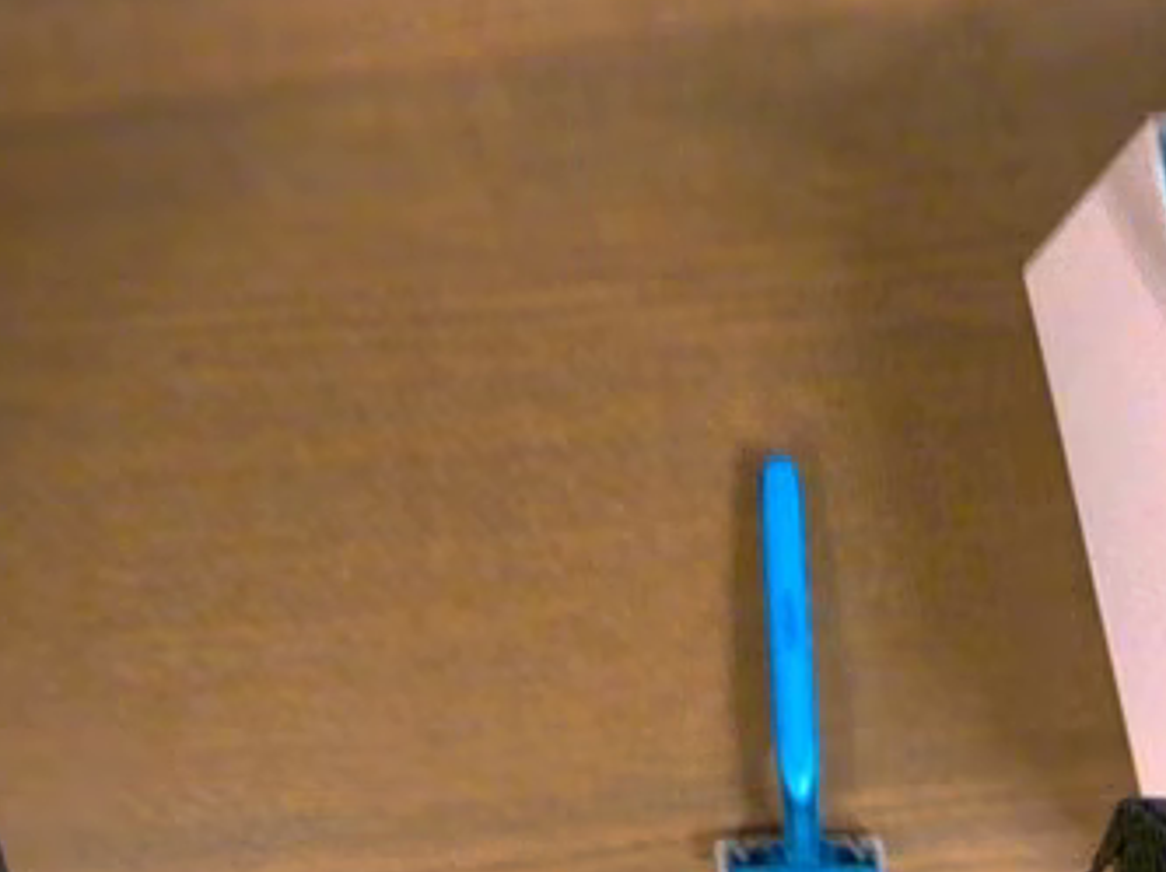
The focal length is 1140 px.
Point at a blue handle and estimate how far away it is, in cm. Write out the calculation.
Location: (782, 481)
Edge pixels: (780, 456), (803, 855)
Apparent size = √((803 - 780)² + (855 - 456)²) = 400 px
True size ≈ 10.6 cm
Depth = focal length × true size / apparent size = 1140 × 10.6 / 400 = 30.2 cm
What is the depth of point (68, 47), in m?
0.387
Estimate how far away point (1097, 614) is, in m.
0.310
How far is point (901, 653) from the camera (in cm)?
31.5
